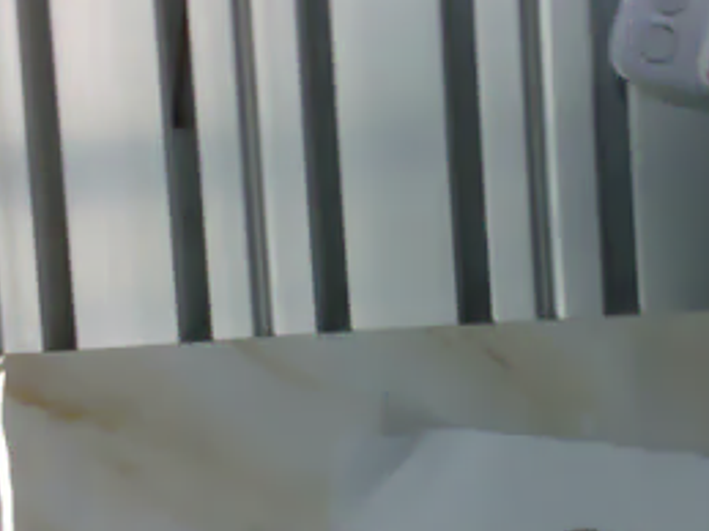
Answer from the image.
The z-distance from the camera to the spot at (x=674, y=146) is 0.330 m.
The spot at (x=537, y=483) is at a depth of 0.340 m.
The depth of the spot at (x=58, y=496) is 0.374 m.
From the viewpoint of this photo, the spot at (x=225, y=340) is 0.361 m away.
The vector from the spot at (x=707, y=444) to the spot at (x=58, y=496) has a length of 0.187 m.
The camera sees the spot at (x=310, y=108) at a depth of 0.353 m.
